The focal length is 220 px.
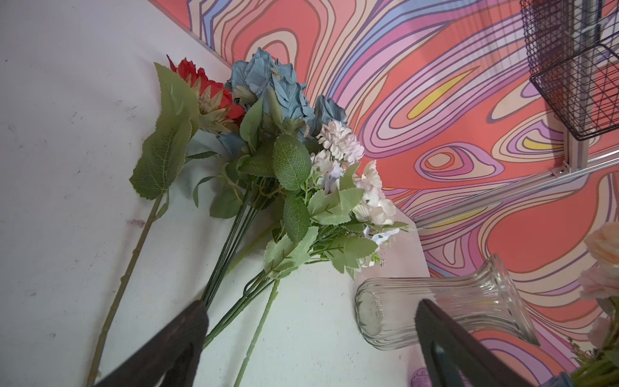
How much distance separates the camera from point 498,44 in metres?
0.398

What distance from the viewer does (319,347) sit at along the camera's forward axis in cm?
28.7

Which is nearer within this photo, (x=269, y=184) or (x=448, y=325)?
(x=448, y=325)

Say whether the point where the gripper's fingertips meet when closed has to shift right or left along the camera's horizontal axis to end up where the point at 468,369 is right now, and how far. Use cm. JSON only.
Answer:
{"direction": "right", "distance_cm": 4.7}

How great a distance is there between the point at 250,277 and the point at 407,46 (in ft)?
1.469

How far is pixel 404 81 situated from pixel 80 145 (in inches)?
19.72

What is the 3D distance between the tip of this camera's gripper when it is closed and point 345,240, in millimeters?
135

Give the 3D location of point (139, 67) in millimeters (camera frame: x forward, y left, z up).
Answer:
(256, 204, 136)

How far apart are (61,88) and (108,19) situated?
4.60 inches

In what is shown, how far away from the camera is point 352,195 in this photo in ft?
0.701

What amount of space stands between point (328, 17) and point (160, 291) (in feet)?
1.388

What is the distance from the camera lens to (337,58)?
41.0 cm

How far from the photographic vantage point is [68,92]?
0.196 m

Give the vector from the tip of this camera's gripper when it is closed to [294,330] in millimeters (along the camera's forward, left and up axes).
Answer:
(176, 20, -112)

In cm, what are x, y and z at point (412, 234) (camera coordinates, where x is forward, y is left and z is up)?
(74.0, -34.6, -14.0)

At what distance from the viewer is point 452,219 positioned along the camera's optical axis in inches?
31.22

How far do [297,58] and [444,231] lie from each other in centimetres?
74.8

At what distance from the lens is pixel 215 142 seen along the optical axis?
0.958ft

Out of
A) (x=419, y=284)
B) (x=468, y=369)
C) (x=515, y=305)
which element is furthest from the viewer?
(x=419, y=284)

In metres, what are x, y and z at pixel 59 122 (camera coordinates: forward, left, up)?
(0.183, 0.214, 0.054)

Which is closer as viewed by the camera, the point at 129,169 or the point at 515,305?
the point at 129,169

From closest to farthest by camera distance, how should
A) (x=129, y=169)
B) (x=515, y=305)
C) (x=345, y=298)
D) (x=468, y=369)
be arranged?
(x=468, y=369) < (x=129, y=169) < (x=515, y=305) < (x=345, y=298)

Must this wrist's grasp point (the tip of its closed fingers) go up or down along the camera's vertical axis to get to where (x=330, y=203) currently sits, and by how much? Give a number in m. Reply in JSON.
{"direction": "up", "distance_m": 0.038}

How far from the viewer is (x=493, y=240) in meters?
0.685

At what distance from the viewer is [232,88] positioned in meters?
0.261

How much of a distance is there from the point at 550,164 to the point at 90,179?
0.997m

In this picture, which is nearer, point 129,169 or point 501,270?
point 129,169
